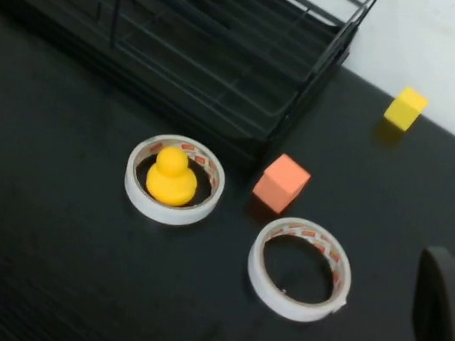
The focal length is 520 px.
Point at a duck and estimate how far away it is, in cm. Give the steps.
Pixel: (171, 182)
Edges: (160, 202), (186, 156)
Apparent span = √((186 - 160)² + (202 - 156)²) = 53 px
Actual span ≈ 5.1 cm
Depth = focal length · actual span / apparent span = 520 · 5.1 / 53 = 50.0 cm
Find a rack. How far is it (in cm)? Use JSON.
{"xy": [196, 56], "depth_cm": 65.0}
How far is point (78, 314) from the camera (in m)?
0.417
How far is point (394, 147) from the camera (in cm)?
67.9
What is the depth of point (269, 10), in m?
0.763
